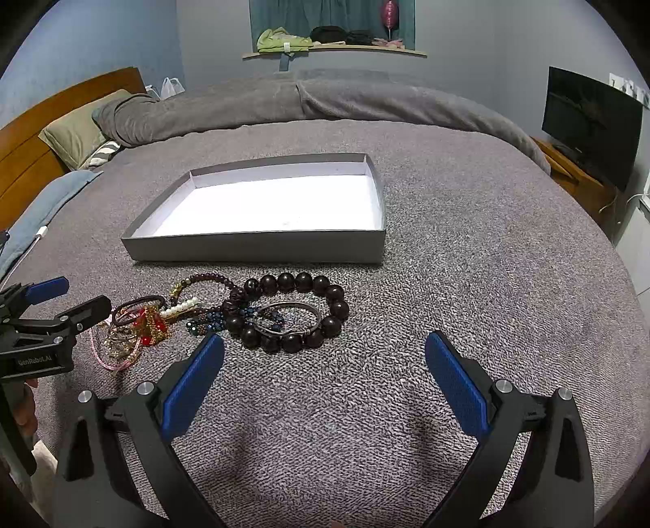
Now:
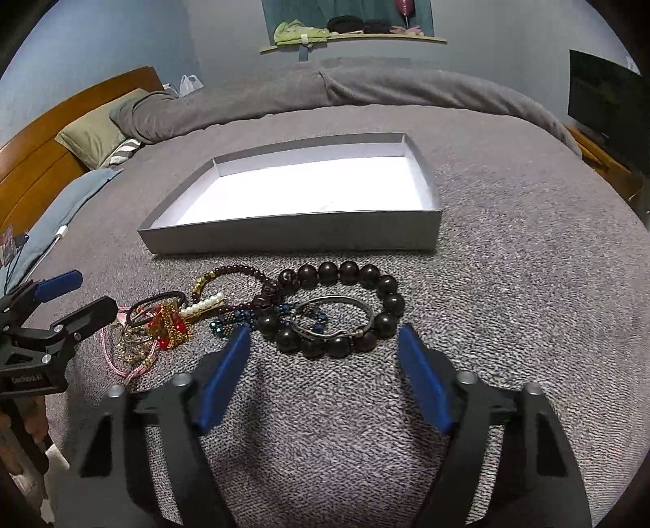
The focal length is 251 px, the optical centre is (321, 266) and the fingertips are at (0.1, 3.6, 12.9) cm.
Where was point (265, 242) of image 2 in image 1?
[234, 254]
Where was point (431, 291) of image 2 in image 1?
[372, 299]
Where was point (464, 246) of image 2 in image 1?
[408, 260]
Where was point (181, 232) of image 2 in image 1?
[160, 242]
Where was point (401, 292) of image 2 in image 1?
[347, 299]
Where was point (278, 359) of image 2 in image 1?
[243, 353]
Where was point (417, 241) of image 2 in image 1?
[364, 256]
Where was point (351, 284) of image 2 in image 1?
[305, 292]
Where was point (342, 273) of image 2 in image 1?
[298, 282]
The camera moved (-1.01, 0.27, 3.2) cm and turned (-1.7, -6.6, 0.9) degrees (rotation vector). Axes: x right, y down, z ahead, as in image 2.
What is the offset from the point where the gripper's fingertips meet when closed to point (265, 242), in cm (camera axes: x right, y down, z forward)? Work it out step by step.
Match in image 1: (234, 254)
Lens distortion: small
With the camera's turn undone = (234, 254) rotated by (1.7, 6.6, -0.9) degrees = (265, 248)
Shift in y = 248 - 242 = 6 px, too small to triangulate
Depth ≈ 19.8 cm
Right of the camera = (x - centre x) · depth / focal length = (265 - 321) · 19.8 / 251 = -4.4 cm
Down from the camera = (y - centre y) · depth / focal length = (242 - 266) · 19.8 / 251 = -1.9 cm
From the fingertips = (right, down, depth) - fingertips = (-4.4, -1.9, 19.8) - (0.1, 3.6, 12.9) = (-4.5, -5.5, 6.9) cm
Between the fingers? no
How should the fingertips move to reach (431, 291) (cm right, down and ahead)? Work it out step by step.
Match in image 1: (372, 299)
Lens distortion: too large to triangulate
Depth ≈ 15.3 cm
Right of the camera ≈ 7.2 cm
Down from the camera ≈ 1.7 cm
From the fingertips = (right, down, depth) - fingertips = (7.2, 1.7, 15.3) - (0.1, 3.6, 12.9) = (7.1, -1.9, 2.4) cm
Between the fingers? no
